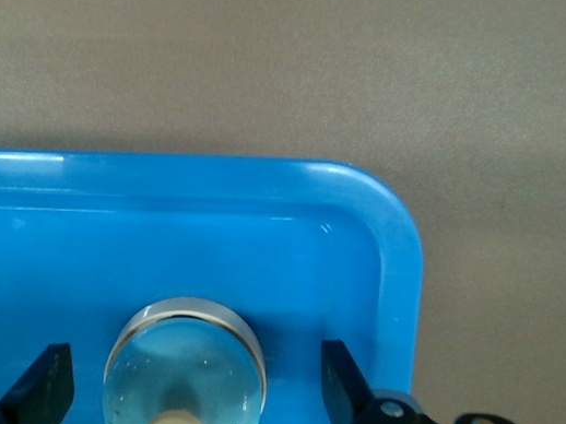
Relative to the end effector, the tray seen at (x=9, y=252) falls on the left.
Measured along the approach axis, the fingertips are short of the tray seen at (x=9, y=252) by 0.011 meters.
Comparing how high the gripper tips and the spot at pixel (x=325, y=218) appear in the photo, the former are lower.
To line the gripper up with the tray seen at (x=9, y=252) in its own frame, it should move 0.076 meters left and 0.035 meters up.
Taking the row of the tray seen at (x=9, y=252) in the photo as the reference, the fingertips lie below it.
